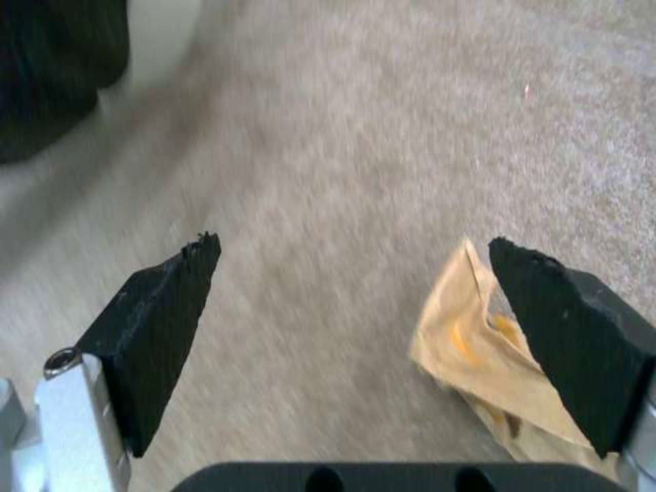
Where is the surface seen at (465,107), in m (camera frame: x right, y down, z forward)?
(0.159, -0.122, 0.390)

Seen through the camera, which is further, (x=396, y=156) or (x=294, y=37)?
(x=294, y=37)

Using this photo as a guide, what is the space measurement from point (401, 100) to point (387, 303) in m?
0.21

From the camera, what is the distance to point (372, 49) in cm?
46.6

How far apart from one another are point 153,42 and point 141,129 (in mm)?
156

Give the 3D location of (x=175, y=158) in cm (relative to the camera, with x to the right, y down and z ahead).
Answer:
(-19.6, -8.4, 42.5)

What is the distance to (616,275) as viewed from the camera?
0.28 m

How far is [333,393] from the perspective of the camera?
27.6cm

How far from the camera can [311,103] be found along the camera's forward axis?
1.431ft

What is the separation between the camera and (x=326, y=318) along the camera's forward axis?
304 millimetres

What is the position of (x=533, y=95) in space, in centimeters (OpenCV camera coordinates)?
(23.4, -13.0, 38.2)

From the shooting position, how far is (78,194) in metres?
0.42

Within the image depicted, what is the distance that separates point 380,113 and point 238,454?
0.32 metres

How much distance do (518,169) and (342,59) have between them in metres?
0.26

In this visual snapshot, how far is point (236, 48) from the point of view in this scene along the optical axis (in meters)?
0.51

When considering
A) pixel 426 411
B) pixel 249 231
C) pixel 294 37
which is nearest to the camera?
pixel 426 411

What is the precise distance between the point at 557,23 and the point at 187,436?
1.808 feet

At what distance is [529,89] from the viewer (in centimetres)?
38.6

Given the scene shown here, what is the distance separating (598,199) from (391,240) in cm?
19.7

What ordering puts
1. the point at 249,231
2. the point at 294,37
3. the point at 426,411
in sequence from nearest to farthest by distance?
the point at 426,411, the point at 249,231, the point at 294,37

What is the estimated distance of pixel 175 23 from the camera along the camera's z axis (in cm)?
55.9

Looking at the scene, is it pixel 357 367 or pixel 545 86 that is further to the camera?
pixel 545 86
